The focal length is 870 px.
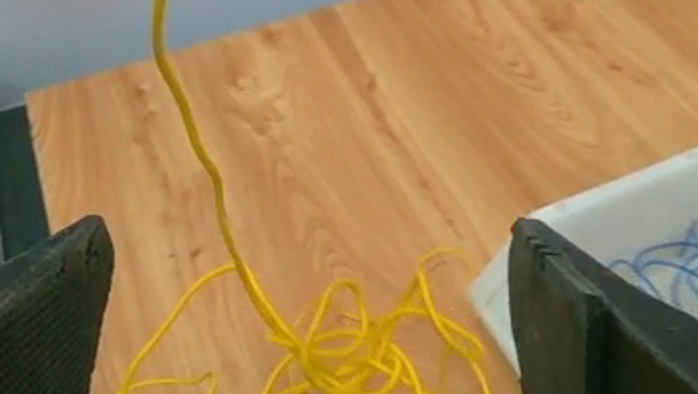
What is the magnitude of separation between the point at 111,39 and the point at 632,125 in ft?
1.427

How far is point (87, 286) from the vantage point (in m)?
0.131

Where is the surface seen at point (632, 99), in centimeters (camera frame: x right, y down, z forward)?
(21.4, -7.4, 64.8)

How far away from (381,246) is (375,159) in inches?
3.09

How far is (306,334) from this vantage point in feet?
1.733

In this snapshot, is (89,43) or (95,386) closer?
(95,386)

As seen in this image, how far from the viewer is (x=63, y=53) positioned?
2.398 feet

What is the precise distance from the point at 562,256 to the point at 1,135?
25.25 inches

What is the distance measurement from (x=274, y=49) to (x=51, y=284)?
0.613 metres

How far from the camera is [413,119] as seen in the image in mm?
646

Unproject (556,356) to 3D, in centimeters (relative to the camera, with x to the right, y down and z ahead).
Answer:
(2.6, 2.0, 11.1)

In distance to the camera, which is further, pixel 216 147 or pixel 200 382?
pixel 216 147

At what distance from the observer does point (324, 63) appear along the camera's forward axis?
2.279 ft

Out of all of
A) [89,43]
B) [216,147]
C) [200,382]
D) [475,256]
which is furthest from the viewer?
[89,43]

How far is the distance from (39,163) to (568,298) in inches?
23.31

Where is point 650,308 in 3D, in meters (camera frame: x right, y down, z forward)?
(0.036, 0.013, 0.103)

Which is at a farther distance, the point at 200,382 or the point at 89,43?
the point at 89,43

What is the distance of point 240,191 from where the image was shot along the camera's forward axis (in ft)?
1.996

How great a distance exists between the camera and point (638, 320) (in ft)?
0.320

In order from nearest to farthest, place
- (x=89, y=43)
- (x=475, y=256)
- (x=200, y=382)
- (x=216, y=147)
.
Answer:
(x=200, y=382)
(x=475, y=256)
(x=216, y=147)
(x=89, y=43)

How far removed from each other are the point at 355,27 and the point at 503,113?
159 mm

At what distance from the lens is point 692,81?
655 mm

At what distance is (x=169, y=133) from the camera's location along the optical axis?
0.652 metres
